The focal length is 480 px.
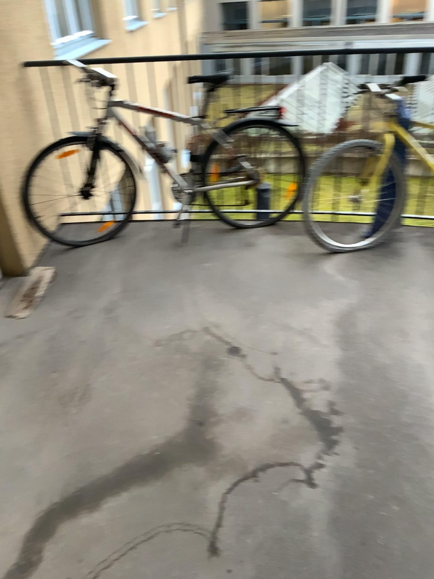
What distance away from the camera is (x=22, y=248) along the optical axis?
8.96 feet

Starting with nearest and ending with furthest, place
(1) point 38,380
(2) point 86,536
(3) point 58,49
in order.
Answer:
(2) point 86,536 < (1) point 38,380 < (3) point 58,49

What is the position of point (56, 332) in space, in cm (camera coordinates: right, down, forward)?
(-76, 23, 229)

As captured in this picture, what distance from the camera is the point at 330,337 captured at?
214 cm

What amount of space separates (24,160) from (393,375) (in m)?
2.22

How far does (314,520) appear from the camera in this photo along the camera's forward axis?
1.42 m

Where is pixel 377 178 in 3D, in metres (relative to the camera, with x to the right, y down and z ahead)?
(0.92, -0.59, 2.72)

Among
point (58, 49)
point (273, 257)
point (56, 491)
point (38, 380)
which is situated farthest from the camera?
point (58, 49)

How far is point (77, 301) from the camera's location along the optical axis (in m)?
2.50

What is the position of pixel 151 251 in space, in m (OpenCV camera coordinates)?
(-0.40, -0.20, 2.95)

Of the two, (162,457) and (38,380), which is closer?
(162,457)

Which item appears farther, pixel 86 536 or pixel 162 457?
pixel 162 457

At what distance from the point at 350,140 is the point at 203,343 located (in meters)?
1.41

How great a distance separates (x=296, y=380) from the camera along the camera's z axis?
192cm

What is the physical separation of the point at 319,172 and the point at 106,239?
1.40 m

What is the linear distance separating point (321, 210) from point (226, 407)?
1632 millimetres

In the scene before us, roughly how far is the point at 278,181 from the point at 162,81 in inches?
37.0

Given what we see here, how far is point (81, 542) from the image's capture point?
140 cm

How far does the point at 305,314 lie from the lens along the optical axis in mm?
2291

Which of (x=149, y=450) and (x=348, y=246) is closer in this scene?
(x=149, y=450)

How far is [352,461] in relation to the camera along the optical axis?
62.1 inches

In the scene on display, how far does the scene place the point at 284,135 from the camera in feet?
9.65

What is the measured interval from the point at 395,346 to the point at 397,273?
63 centimetres
